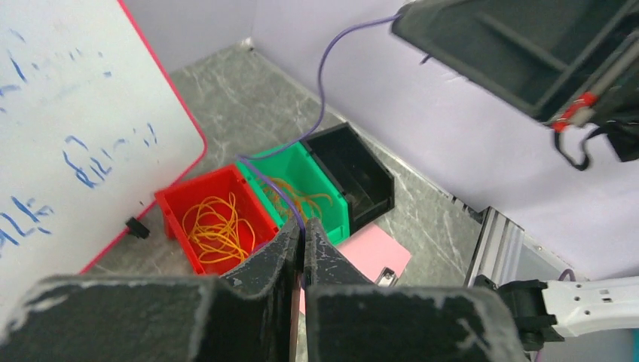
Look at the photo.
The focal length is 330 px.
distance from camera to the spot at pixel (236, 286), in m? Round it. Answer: roughly 0.07 m
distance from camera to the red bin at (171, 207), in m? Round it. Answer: roughly 0.46 m
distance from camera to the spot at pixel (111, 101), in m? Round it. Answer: roughly 0.40 m
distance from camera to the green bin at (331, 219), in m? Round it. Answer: roughly 0.55 m
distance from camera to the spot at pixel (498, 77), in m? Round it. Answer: roughly 0.15 m
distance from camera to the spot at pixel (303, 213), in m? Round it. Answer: roughly 0.56 m
